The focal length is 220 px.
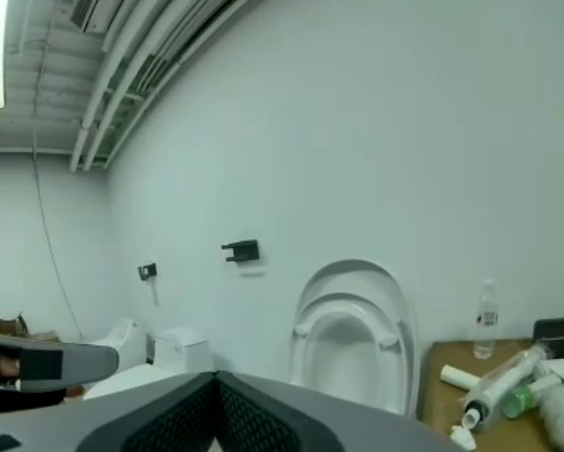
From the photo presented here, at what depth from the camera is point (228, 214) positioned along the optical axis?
1.207 metres

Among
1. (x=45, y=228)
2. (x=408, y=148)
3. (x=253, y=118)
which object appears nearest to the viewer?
(x=408, y=148)

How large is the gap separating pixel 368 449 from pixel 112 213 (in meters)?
3.007

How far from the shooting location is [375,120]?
0.831m

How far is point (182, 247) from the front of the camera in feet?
4.703

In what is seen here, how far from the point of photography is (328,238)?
36.10 inches

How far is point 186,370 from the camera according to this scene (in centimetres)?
90.6

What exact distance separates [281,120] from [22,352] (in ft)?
3.759

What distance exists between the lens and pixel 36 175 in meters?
1.606

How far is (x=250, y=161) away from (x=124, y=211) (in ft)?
5.736

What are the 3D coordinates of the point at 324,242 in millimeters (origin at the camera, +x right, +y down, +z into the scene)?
(171, 66, 927)

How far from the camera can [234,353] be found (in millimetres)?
1148

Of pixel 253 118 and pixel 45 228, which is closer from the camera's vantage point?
pixel 253 118

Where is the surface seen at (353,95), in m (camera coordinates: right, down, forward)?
(0.301, -0.518, 0.870)

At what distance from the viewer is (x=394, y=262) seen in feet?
2.579

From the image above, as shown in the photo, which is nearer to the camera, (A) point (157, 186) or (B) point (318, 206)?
(B) point (318, 206)

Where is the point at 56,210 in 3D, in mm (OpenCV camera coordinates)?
(-2524, -299, 1750)

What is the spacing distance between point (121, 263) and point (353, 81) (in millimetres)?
2631

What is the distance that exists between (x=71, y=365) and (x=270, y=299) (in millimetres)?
1015

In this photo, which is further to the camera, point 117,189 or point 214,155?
point 117,189

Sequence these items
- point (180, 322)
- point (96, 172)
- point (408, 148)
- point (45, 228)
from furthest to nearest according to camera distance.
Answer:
1. point (96, 172)
2. point (45, 228)
3. point (180, 322)
4. point (408, 148)

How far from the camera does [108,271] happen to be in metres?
2.088

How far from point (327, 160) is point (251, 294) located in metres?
0.723
